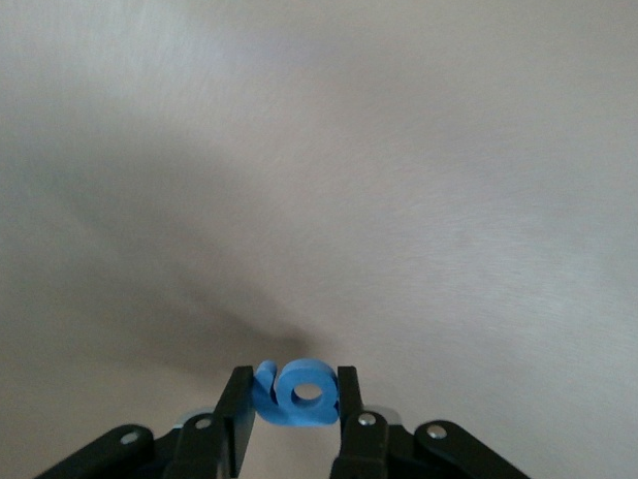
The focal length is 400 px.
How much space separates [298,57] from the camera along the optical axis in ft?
0.59

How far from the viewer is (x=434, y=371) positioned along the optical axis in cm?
18.8

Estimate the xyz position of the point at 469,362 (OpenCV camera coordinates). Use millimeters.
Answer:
(71, 58, 188)

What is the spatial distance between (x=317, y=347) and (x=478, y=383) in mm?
79

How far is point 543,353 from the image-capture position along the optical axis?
0.19 m

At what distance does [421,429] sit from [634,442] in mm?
157

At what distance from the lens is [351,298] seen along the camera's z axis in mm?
185

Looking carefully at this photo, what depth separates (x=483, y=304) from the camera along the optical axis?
0.611 feet

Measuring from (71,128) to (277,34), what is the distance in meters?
0.10

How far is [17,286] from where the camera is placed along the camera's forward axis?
18.2 cm

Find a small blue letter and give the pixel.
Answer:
(298, 396)

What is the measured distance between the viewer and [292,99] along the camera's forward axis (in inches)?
7.08

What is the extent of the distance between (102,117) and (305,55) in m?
0.10

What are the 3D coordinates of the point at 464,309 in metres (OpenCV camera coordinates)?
(0.068, 0.033, 0.186)

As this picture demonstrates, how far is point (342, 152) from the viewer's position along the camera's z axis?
0.595 ft
